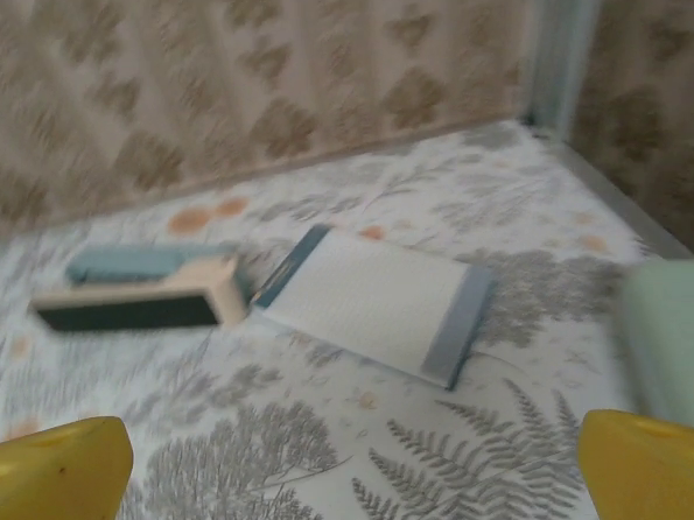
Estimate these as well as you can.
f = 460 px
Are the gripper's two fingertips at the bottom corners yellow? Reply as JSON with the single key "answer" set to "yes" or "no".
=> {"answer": "yes"}
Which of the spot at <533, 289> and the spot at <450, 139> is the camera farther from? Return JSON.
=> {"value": "spot at <450, 139>"}
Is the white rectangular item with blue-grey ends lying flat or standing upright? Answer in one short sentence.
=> It is lying flat.
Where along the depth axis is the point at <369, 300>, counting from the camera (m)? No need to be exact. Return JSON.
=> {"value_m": 0.31}
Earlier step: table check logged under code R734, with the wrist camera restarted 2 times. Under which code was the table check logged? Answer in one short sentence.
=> The table check was logged under code R734.
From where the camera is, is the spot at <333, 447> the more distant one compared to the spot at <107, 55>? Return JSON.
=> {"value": false}
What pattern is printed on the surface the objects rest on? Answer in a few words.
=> Grey ferns and leafy plants
